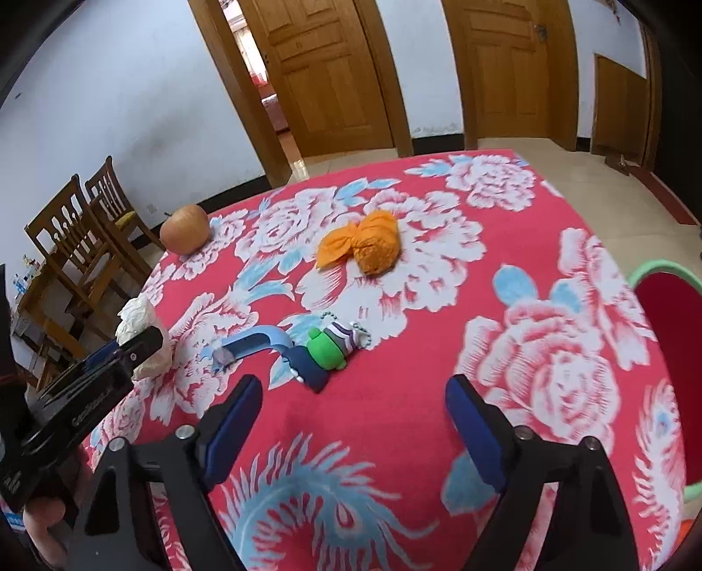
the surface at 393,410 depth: 0.135 m
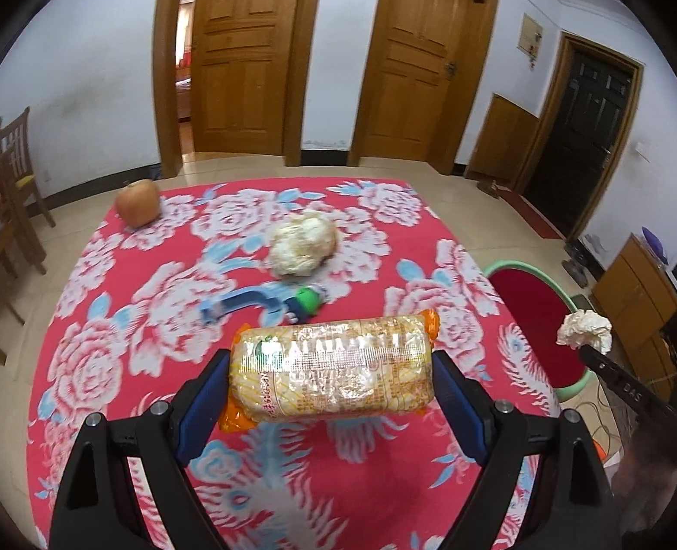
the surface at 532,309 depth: 0.404 m
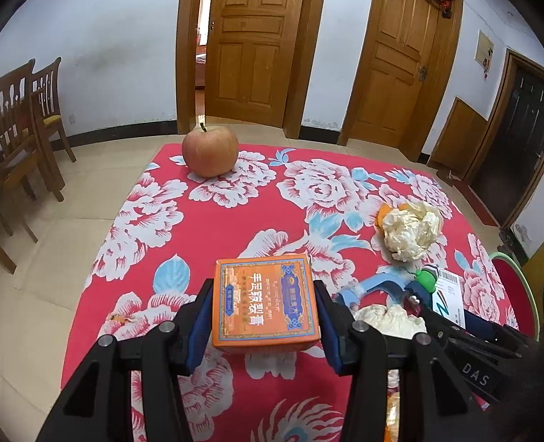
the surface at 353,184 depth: 0.303 m
